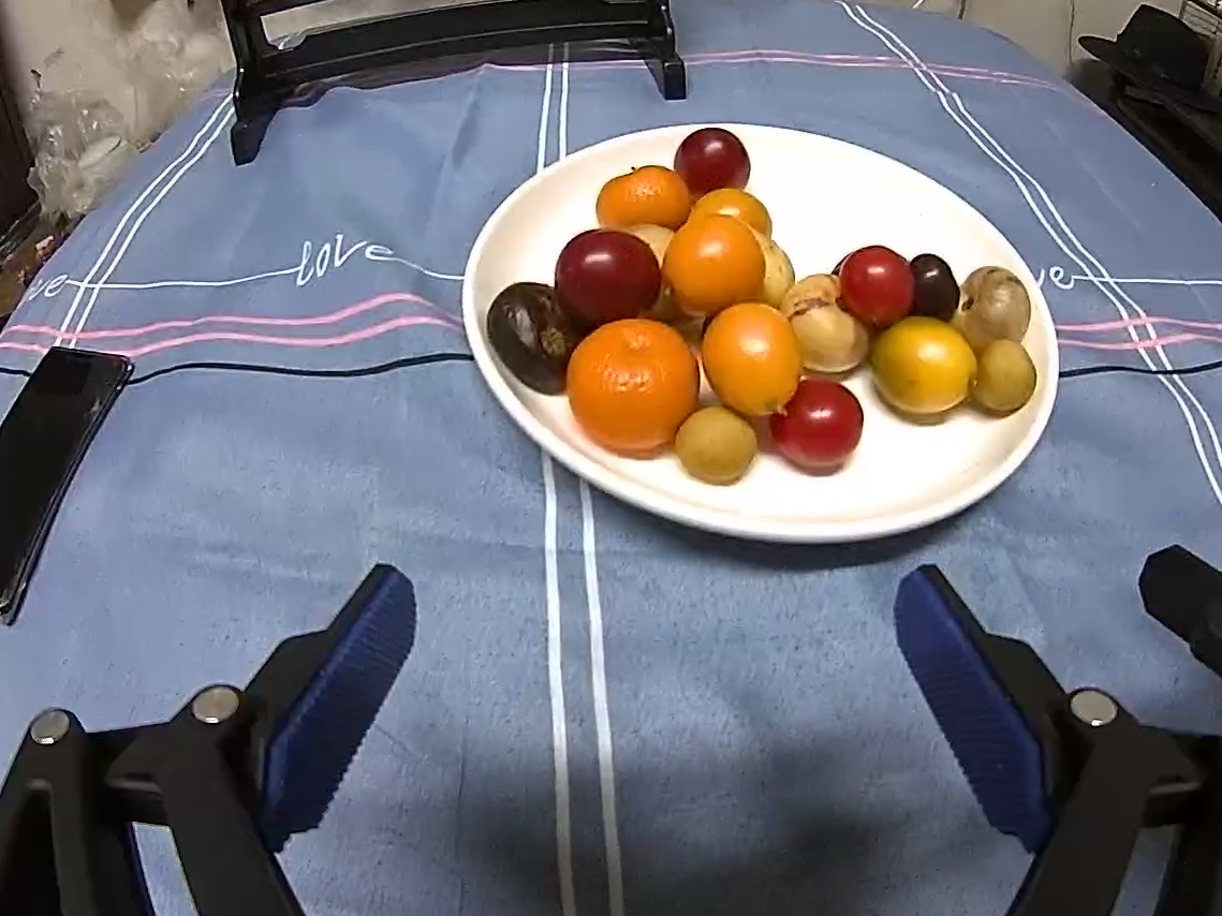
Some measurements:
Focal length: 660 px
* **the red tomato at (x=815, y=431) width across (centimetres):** 2.9
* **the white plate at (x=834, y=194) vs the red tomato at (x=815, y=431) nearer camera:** red tomato
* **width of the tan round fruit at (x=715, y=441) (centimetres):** 2.6
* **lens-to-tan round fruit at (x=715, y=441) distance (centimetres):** 21.8
